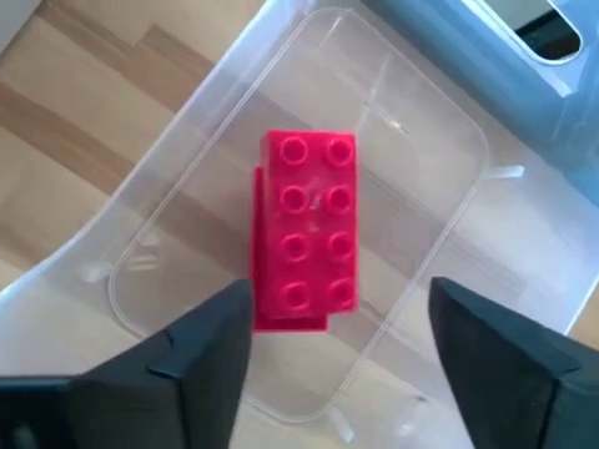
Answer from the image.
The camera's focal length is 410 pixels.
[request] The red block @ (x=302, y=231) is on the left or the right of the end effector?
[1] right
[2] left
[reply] 2
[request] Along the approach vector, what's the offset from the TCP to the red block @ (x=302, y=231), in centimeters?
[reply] 1.8 cm
